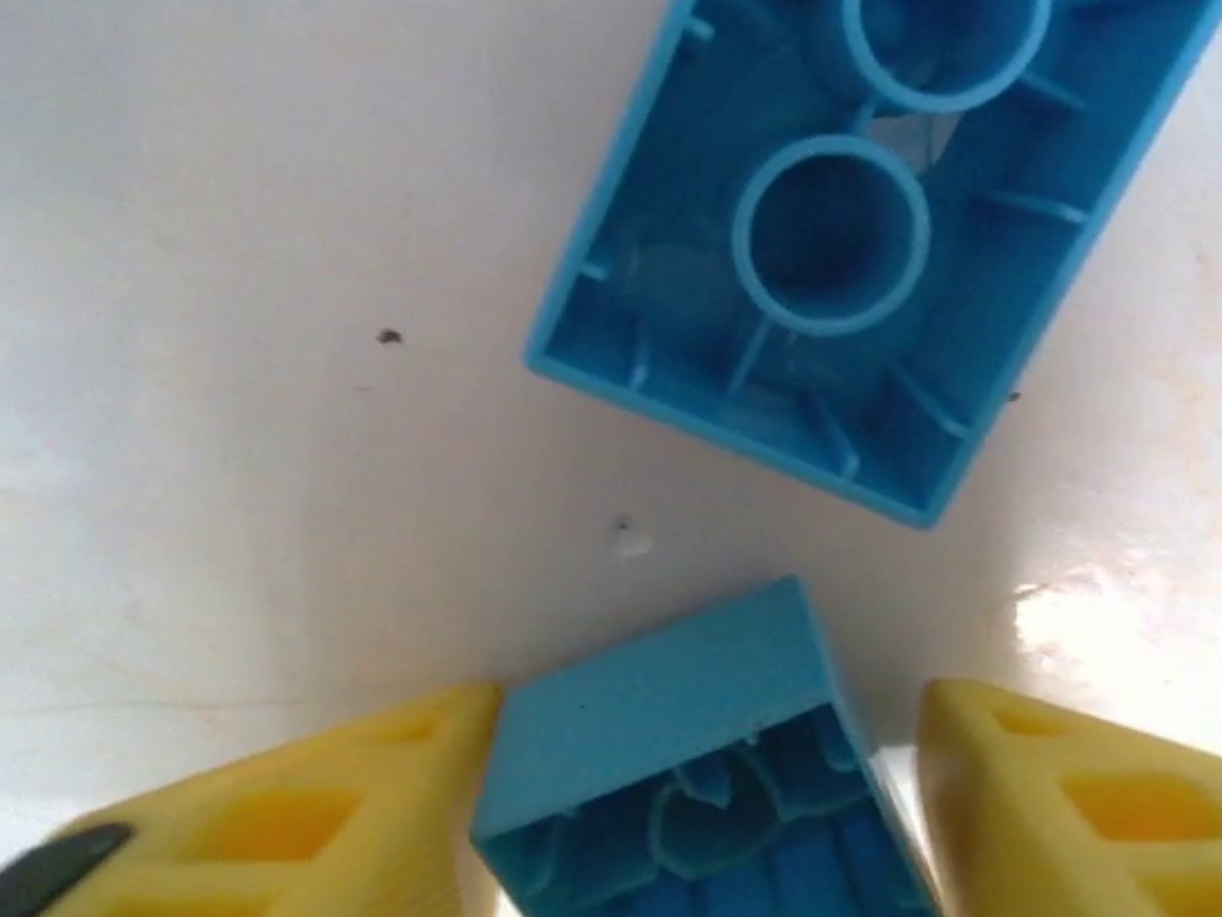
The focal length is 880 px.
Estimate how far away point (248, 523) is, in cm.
8.5
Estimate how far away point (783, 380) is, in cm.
7.9
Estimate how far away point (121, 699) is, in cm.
9.0
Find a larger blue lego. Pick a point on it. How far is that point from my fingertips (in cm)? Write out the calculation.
Where the fingertips would meet: at (716, 726), depth ≈ 9.4 cm
Larger blue lego: at (899, 204), depth ≈ 6.2 cm
Ahead = object depth - fingertip depth = 6.2 - 9.4 = -3.2 cm
Right of the fingertips ≈ 1.2 cm
Down from the fingertips ≈ -4.9 cm
Total distance = sqrt(ahead^2 + right^2 + down^2) = sqrt((-3.2)^2 + 1.2^2 + (-4.9)^2) = 6.0 cm
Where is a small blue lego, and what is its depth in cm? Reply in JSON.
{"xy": [654, 726], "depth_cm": 7.6}
